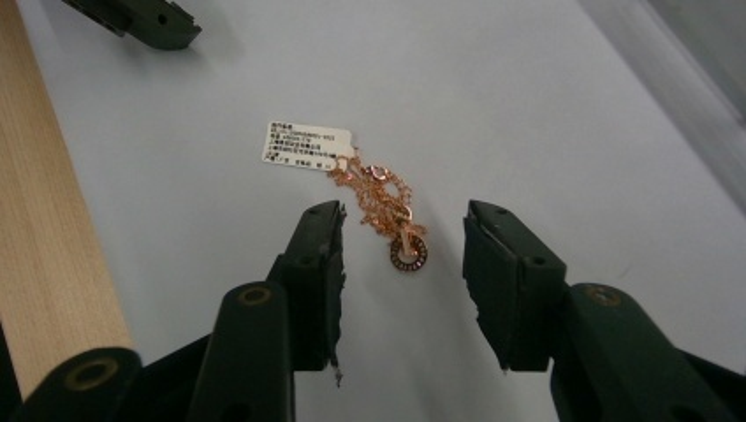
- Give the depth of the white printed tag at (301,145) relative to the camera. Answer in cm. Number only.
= 13.3
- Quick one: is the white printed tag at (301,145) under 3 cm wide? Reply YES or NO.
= YES
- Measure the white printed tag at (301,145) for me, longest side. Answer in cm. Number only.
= 3.2
